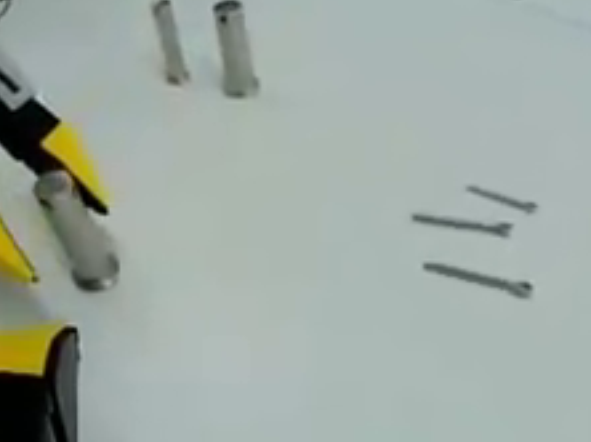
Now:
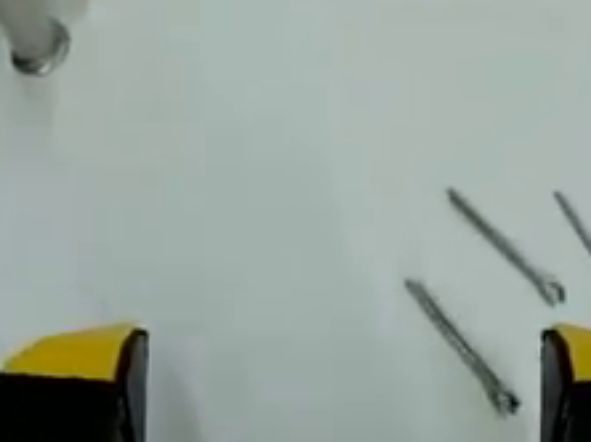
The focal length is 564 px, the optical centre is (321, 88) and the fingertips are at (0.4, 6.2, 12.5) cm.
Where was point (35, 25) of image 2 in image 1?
[98, 253]
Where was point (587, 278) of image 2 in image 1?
[514, 215]
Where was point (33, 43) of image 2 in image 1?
[98, 267]
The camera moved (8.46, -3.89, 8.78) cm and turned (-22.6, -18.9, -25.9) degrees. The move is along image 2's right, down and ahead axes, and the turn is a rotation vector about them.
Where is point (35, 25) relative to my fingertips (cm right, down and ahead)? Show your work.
Same point in image 1: (98, 253)
Lens distortion: noticeable, but triangulation still works here
Corrected for the turn = (98, 253) rotated by (22.6, 18.9, 25.9) degrees = (295, -37)
Disparity in x = 295 - 35 = 260 px
Pixels from centre = 295 - 321 = -26 px
Depth = (focal length * move right - pixels from centre * move ahead) / disparity = (564 * 8.46 - (-26) * 8.78) / 260 = (4771.44 - (-228.28)) / 260 = 4999.72 / 260 = 19.2 cm
Right of the camera ~ -10.8 cm
Down from the camera ~ -2.4 cm
From the fingertips = (right, down, depth) - fingertips = (-10.8, -2.4, 19.2) - (0.4, 6.2, 12.5) = (-11.2, -8.6, 6.7) cm
Would the fingertips close on that exact spot? no
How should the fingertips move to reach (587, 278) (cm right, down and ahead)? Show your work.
Same point in image 1: (514, 215)
Lens distortion: noticeable, but triangulation still works here
Corrected for the turn = (514, 215) rotated by (22.6, 18.9, 25.9) degrees = (699, 124)
Disparity in y = 124 - 278 = -154 px
Pixels from centre = 124 - 88 = 36 px
Depth = (focal length * move down - pixels from centre * move ahead) / disparity = (564 * (-3.89) - 36 * 8.78) / (-154) = (-2193.96 - 316.08) / (-154) = -2510.04 / (-154) = 16.3 cm
Right of the camera ~ 8.7 cm
Down from the camera ~ 6.2 cm
From the fingertips = (right, down, depth) - fingertips = (8.7, 6.2, 16.3) - (0.4, 6.2, 12.5) = (8.3, 0.0, 3.8) cm
Would the fingertips close on that exact spot? no
